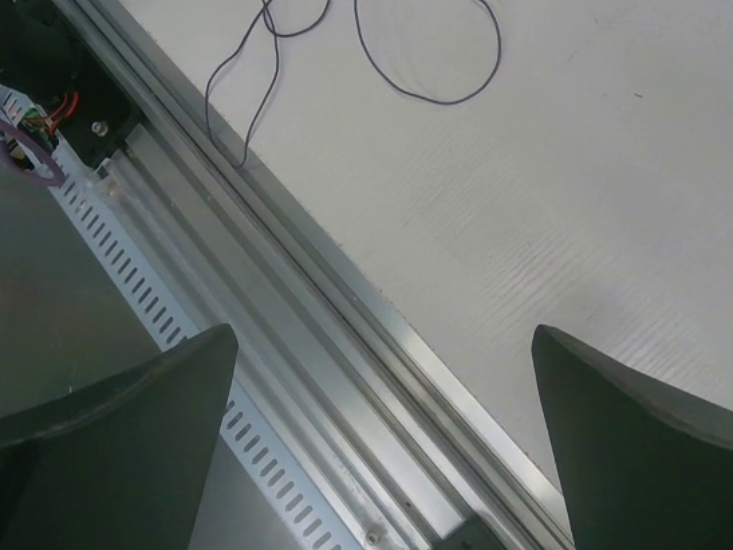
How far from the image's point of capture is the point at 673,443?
0.075m

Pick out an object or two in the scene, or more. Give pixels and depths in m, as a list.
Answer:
- metal rail [316, 350]: 0.378 m

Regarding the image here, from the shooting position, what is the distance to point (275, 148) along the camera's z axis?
1.334ft

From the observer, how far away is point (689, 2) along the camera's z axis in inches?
12.17

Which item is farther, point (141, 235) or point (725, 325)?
point (141, 235)

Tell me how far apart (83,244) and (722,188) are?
48.9cm

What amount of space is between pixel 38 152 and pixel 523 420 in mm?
470

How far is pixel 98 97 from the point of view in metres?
0.461

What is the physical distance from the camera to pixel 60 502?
2.85 inches

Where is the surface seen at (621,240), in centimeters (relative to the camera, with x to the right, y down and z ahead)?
(15.6, -2.1, 31.3)

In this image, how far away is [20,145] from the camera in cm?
51.1

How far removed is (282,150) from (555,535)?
0.326 m

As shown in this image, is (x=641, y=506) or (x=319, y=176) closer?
(x=641, y=506)

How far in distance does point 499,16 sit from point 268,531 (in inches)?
15.66

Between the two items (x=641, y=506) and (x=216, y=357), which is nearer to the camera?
(x=641, y=506)

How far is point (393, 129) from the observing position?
1.222ft

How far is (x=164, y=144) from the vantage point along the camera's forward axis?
0.446 meters

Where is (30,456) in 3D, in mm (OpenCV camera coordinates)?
(-42, 23, 66)
